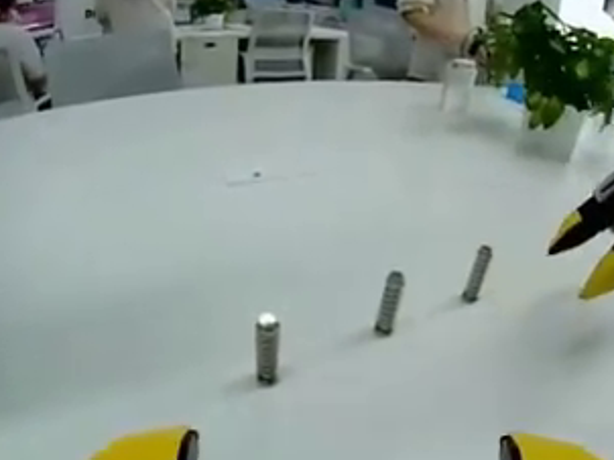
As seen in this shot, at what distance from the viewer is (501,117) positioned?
1.120 meters

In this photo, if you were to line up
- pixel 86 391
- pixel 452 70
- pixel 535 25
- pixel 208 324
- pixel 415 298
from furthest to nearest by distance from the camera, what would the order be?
pixel 452 70, pixel 535 25, pixel 415 298, pixel 208 324, pixel 86 391

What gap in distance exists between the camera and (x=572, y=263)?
18.00 inches

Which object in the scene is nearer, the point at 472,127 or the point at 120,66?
the point at 472,127

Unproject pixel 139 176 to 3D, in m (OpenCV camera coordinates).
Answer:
(-0.245, -0.078, 0.590)

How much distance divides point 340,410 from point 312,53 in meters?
3.377

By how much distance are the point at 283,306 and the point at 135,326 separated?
5.15 inches

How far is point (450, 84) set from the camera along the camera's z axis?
3.344ft

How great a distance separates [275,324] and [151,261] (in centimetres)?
20.2

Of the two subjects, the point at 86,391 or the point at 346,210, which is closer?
the point at 86,391

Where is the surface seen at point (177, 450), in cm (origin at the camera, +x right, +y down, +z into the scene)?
(-3.4, 5.5, 9.5)

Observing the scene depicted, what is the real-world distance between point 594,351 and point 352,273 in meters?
0.251

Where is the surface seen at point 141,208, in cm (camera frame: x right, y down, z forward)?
(-20.8, -2.7, 51.1)

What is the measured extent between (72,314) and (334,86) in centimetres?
103.2

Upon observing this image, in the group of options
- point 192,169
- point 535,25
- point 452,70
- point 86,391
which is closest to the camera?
point 86,391

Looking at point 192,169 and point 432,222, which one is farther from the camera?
point 192,169

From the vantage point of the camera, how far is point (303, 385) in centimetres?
29.7

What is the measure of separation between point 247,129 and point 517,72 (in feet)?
1.885

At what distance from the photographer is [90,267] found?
399 millimetres

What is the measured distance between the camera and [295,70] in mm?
3074

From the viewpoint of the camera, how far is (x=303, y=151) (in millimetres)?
709

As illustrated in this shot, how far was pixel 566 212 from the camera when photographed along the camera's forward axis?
584 millimetres

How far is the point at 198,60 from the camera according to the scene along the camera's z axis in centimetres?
275.1
